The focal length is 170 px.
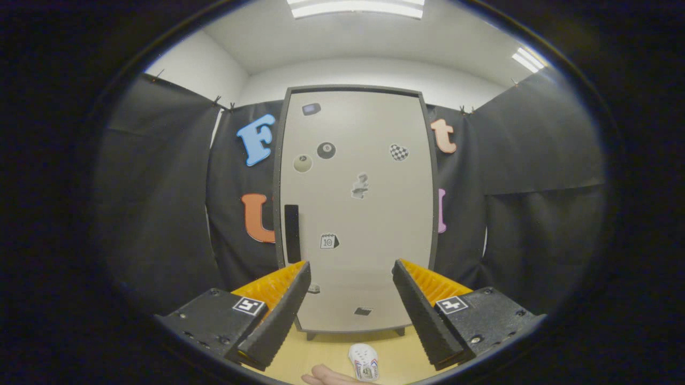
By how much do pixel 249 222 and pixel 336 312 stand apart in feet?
2.27

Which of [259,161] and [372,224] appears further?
[259,161]

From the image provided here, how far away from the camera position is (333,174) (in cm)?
38.1

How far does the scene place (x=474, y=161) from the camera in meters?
0.96

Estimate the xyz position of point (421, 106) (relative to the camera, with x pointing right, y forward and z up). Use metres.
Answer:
(0.216, 0.402, 0.293)

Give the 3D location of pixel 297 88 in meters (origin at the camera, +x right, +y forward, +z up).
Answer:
(-0.144, 0.393, 0.352)

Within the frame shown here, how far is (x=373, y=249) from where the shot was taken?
0.38m

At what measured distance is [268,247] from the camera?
0.79 metres

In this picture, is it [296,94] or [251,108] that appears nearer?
[296,94]

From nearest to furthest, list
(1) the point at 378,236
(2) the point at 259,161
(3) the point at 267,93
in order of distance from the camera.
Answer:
(1) the point at 378,236, (2) the point at 259,161, (3) the point at 267,93

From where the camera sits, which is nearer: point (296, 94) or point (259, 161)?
point (296, 94)

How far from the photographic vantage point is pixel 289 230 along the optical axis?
1.178 ft

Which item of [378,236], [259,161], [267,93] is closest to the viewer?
[378,236]

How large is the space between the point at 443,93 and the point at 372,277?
163.9cm

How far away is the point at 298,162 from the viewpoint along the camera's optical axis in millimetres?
378

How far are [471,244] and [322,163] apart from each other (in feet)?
3.82

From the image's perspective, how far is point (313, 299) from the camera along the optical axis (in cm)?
37.0

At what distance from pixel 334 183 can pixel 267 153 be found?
67.3 centimetres

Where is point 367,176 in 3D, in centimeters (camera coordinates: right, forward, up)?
(4.5, 38.5, 4.7)

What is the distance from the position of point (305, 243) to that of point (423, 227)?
28.2cm

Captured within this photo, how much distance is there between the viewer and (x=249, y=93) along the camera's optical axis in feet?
4.23

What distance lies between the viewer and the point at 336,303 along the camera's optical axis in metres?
0.37

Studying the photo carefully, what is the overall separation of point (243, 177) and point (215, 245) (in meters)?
0.52
